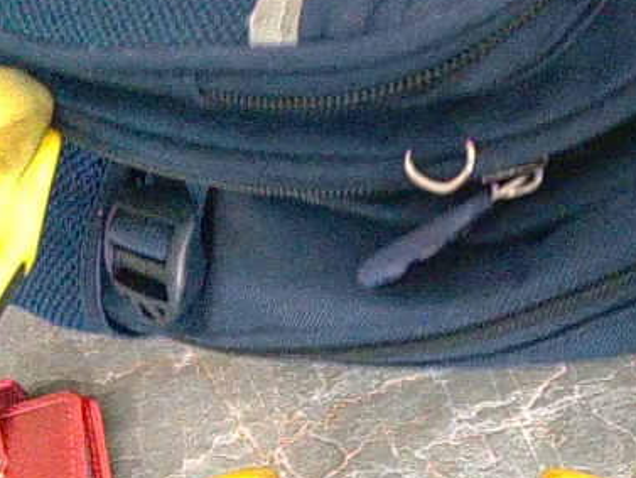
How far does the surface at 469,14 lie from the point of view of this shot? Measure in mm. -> 108
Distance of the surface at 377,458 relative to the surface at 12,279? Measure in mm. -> 114
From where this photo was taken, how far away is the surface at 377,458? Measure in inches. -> 8.0
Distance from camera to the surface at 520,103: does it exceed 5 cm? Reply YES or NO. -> YES
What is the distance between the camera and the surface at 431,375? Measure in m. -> 0.198
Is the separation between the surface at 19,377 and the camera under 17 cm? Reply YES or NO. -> NO
